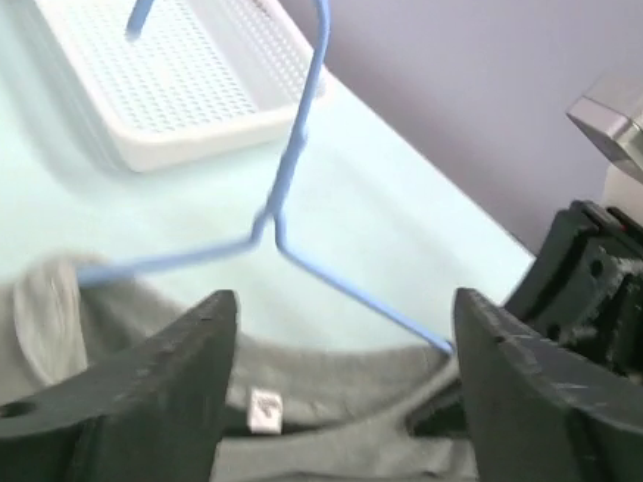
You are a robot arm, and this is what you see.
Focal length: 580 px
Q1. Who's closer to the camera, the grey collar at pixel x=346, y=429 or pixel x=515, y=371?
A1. Pixel x=515, y=371, it seems.

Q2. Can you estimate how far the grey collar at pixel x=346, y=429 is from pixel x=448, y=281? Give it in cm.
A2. 46.6cm

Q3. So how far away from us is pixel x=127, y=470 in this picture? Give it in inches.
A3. I'd estimate 3.2in.

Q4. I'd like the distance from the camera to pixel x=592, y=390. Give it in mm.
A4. I'd say 82mm.

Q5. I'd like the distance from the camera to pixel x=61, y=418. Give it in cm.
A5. That's 7.3cm.

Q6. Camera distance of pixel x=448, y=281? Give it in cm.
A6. Somewhere near 71.2cm.

